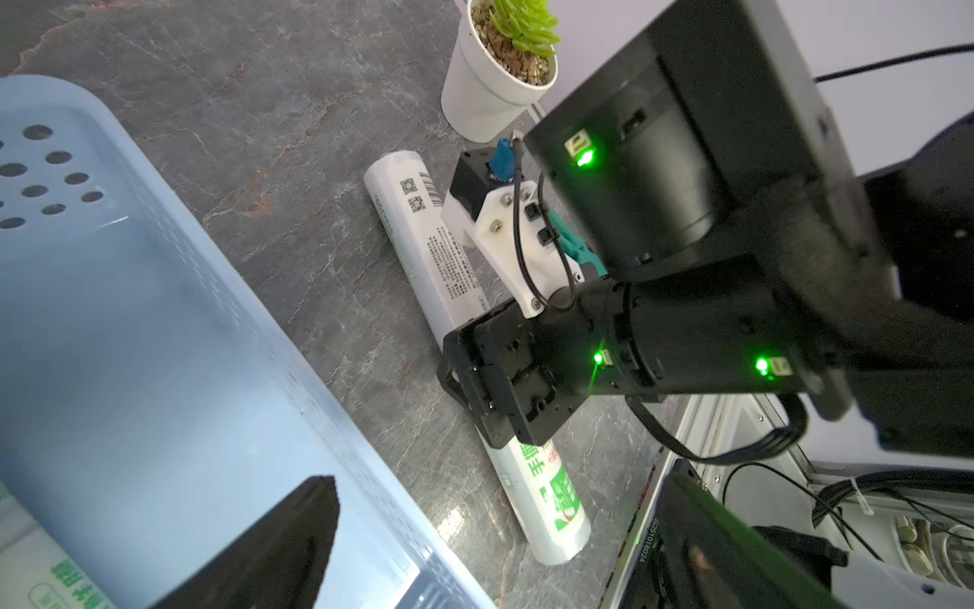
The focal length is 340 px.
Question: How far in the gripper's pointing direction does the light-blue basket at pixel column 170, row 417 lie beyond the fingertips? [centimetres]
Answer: 7.8

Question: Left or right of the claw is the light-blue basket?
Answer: left

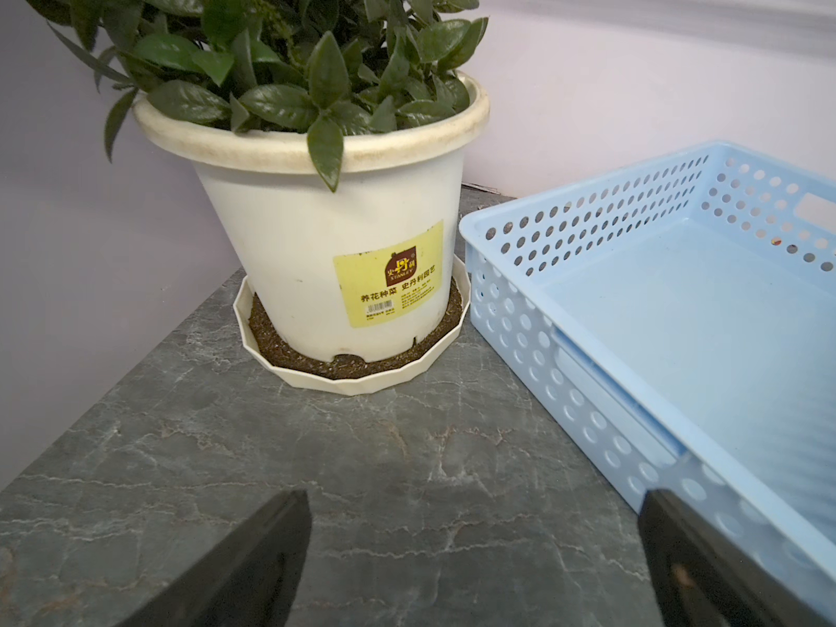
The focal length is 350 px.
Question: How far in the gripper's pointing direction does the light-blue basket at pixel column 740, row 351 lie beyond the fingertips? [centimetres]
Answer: 16.7

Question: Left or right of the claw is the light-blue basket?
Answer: right

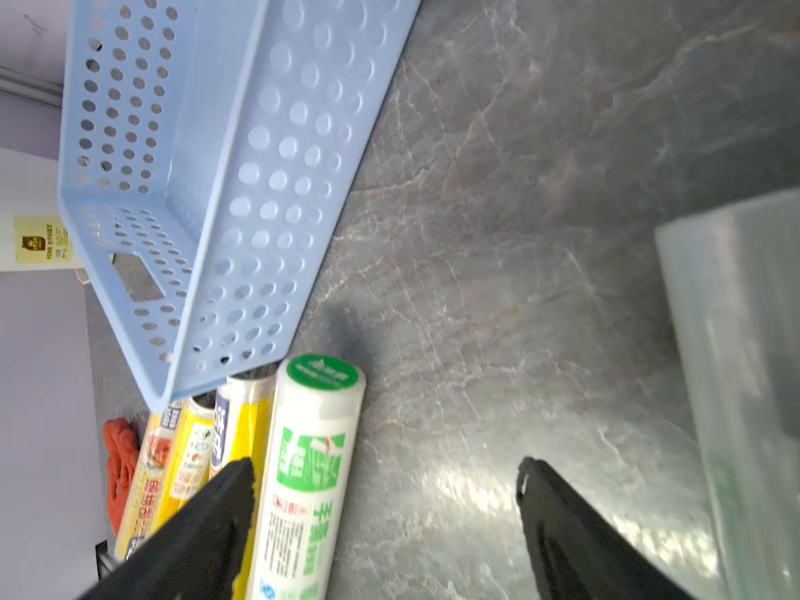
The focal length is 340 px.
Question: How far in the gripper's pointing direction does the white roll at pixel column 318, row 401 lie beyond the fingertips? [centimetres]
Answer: 6.1

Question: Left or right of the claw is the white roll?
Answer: left

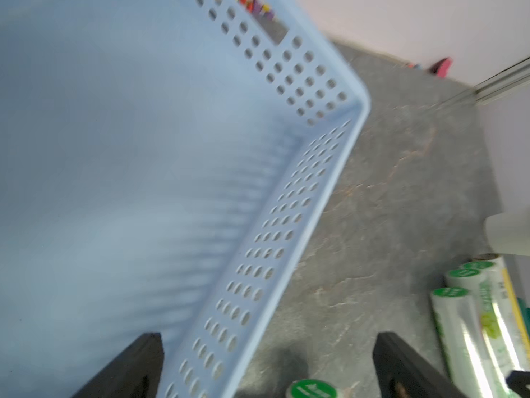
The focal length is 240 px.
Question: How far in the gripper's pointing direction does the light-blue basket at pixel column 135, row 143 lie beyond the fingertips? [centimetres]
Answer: 13.9

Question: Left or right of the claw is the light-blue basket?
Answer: left

